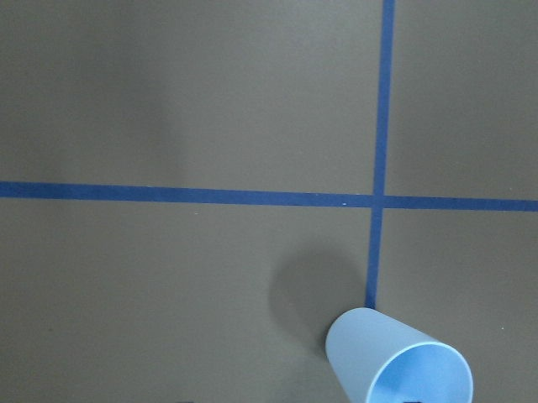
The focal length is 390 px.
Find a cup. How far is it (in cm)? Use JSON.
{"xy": [385, 361], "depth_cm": 23.1}
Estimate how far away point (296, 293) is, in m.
0.298
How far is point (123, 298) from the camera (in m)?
0.265
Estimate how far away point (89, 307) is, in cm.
26.0
